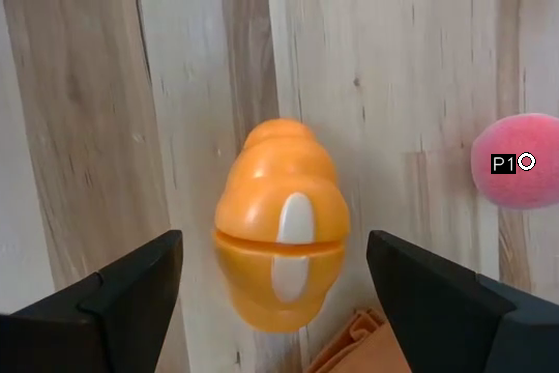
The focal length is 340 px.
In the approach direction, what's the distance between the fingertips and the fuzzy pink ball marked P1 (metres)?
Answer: 0.012 meters
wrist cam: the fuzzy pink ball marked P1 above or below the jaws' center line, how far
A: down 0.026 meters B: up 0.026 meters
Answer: B
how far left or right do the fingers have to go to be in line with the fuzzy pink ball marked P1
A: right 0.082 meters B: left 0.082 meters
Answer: A
